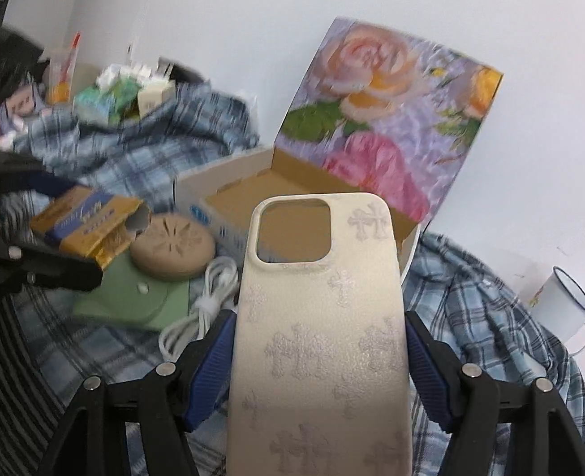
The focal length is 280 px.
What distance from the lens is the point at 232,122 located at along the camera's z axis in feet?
1.524

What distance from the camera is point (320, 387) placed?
3.35 inches

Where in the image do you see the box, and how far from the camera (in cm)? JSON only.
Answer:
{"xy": [245, 198], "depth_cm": 32.2}

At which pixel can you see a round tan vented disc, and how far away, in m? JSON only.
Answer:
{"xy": [174, 248], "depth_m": 0.206}

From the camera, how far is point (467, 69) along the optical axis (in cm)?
27.4

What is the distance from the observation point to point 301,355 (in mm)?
93

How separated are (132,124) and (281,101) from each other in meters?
0.269

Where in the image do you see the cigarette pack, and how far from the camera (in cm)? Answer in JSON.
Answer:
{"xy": [88, 223], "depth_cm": 11.2}

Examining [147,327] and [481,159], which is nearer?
[147,327]

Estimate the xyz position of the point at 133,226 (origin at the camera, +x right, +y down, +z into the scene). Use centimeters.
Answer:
(-8.5, -0.6, 13.0)

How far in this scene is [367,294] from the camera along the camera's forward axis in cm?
10.2

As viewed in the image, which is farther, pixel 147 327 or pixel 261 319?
pixel 147 327

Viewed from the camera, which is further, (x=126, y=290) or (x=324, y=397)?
(x=126, y=290)

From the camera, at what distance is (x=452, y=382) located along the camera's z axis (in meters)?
0.062

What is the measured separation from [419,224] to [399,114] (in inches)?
6.33

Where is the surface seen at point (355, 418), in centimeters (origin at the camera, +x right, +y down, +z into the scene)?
(2.0, 6.0, 7.6)

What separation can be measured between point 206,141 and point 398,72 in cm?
31.7

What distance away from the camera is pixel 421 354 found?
7.9 centimetres

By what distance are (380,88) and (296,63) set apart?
184mm

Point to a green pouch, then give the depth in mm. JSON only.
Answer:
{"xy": [138, 297], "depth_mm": 179}

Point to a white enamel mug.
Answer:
[563,302]

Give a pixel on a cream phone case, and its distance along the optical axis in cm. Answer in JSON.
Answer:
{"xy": [321, 347], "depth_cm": 9.3}

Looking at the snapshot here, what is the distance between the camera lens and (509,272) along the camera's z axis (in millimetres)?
341
